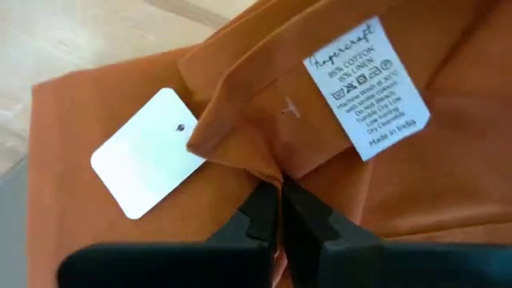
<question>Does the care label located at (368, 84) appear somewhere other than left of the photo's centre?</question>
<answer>yes</answer>
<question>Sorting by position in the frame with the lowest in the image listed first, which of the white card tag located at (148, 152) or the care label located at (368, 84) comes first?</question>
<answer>the white card tag</answer>
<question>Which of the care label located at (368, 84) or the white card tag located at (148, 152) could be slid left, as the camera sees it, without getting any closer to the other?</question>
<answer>the white card tag</answer>
